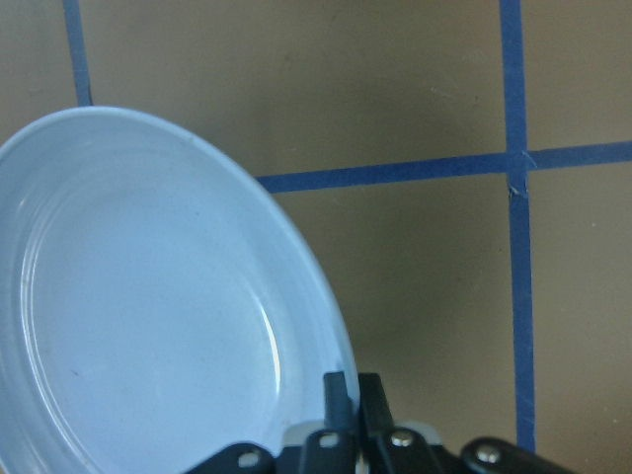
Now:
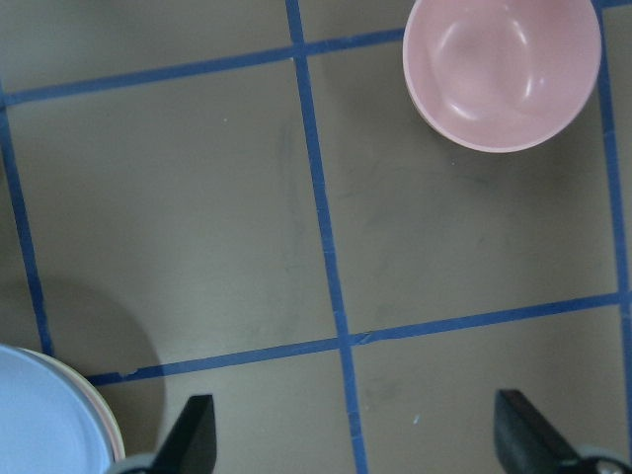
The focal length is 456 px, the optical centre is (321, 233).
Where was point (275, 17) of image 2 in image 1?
out of view
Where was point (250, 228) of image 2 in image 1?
out of view
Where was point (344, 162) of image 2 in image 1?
out of view
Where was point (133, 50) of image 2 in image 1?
out of view
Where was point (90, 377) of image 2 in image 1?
out of view
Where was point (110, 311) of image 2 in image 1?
out of view
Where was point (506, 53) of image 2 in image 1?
out of view
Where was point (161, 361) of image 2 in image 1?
out of view
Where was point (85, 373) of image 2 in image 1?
out of view
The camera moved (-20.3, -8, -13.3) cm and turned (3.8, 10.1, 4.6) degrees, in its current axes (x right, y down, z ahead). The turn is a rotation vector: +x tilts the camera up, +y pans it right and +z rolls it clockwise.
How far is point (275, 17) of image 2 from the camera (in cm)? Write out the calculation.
Same point in image 1: out of view, so can't triangulate
Estimated depth ≈ 36.0 cm
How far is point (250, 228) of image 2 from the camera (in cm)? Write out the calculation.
Same point in image 1: out of view, so can't triangulate
Estimated depth ≈ 37.3 cm
